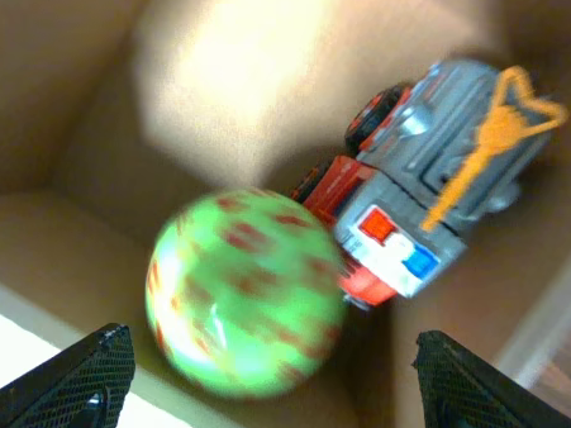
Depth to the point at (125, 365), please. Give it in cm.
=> 9.6
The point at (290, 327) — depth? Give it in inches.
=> 5.0
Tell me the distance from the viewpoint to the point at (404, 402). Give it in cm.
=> 15.2
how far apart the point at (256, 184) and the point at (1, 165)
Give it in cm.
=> 10.8
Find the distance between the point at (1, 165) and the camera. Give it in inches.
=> 6.1
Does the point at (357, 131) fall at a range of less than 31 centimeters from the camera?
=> Yes.
